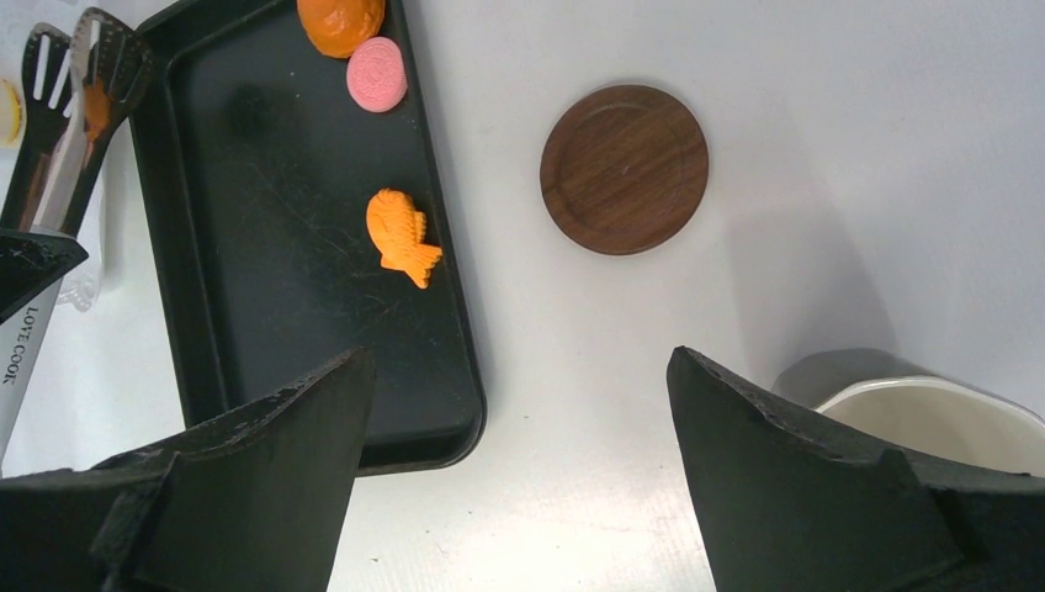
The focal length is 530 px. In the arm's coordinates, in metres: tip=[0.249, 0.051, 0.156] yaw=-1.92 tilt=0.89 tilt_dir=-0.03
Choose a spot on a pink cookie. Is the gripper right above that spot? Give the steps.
Pink cookie: pixel (375, 62)
Spot straight below the gripper: (620, 311)
Error right in the picture ≈ -0.153 m
Error up in the picture ≈ 0.150 m
Picture right, in the arm's axes = (cos(yaw), sin(yaw)) = (cos(-1.92), sin(-1.92)) = (-0.342, -0.940)
Picture up, in the arm's axes = (-sin(yaw), cos(yaw)) = (0.940, -0.342)
Move = error right × picture right + error up × picture up = -0.153 × (-0.342, -0.940) + 0.150 × (0.940, -0.342) = (0.193, 0.093) m
New position = tip + move = (0.249, 0.051) + (0.193, 0.093) = (0.442, 0.144) m
Distance to move = √(0.193² + 0.093²) = 0.214 m
Lined up (within 0.02 m)? 0.214 ≥ 0.02, so no
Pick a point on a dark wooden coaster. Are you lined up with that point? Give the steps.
Dark wooden coaster: pixel (625, 148)
Spot straight below the gripper: (620, 311)
Error right in the picture ≈ 0.001 m
Error up in the picture ≈ 0.087 m
Picture right, in the arm's axes = (cos(yaw), sin(yaw)) = (cos(-1.92), sin(-1.92)) = (-0.342, -0.940)
Picture up, in the arm's axes = (-sin(yaw), cos(yaw)) = (0.940, -0.342)
Move = error right × picture right + error up × picture up = 0.001 × (-0.342, -0.940) + 0.087 × (0.940, -0.342) = (0.081, -0.031) m
New position = tip + move = (0.249, 0.051) + (0.081, -0.031) = (0.330, 0.020) m
Distance to move = √(0.081² + (-0.031)²) = 0.087 m
Lined up (within 0.02 m)? 0.087 ≥ 0.02, so no
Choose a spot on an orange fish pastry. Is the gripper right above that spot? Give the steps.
Orange fish pastry: pixel (412, 258)
Spot straight below the gripper: (620, 311)
Error right in the picture ≈ -0.124 m
Error up in the picture ≈ 0.028 m
Picture right, in the arm's axes = (cos(yaw), sin(yaw)) = (cos(-1.92), sin(-1.92)) = (-0.342, -0.940)
Picture up, in the arm's axes = (-sin(yaw), cos(yaw)) = (0.940, -0.342)
Move = error right × picture right + error up × picture up = -0.124 × (-0.342, -0.940) + 0.028 × (0.940, -0.342) = (0.069, 0.107) m
New position = tip + move = (0.249, 0.051) + (0.069, 0.107) = (0.318, 0.158) m
Distance to move = √(0.069² + 0.107²) = 0.127 m
Lined up (within 0.02 m)? 0.127 ≥ 0.02, so no
